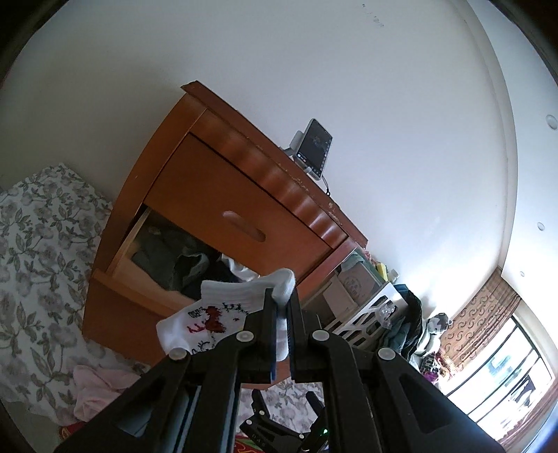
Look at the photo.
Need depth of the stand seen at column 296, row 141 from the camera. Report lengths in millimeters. 404 mm
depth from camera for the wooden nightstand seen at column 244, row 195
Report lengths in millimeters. 366 mm
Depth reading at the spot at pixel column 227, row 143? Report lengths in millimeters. 306 mm
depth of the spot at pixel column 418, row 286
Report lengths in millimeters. 1369 mm
